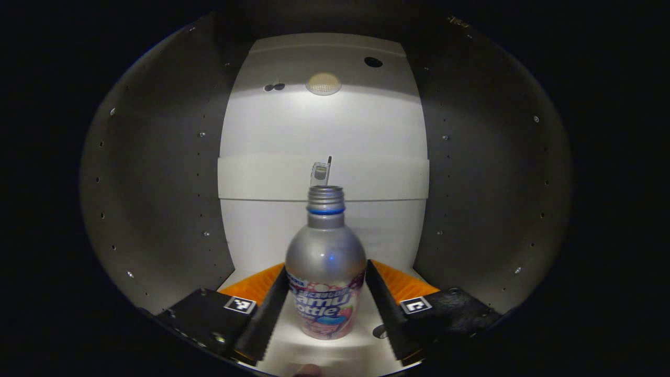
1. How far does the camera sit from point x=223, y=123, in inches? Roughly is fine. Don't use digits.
Eight inches.
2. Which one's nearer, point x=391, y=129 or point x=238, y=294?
Point x=238, y=294.
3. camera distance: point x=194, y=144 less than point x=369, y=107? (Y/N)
Y.
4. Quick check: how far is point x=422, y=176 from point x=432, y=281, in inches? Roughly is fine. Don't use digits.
Eight inches.
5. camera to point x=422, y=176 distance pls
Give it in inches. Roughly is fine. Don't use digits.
Nine inches.
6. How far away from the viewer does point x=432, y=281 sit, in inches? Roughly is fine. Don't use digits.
Seven inches.
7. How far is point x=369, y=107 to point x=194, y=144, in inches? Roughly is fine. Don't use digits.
Ten inches.
